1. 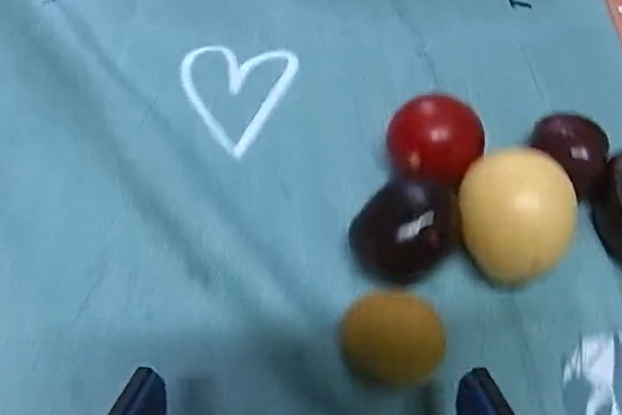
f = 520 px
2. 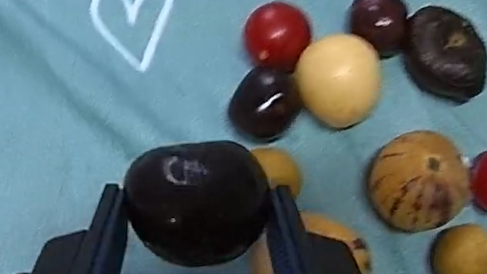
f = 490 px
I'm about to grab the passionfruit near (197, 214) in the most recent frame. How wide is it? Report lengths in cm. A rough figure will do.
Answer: 3 centimeters
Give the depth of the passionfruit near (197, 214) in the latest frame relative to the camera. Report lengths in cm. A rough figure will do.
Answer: 11 centimeters
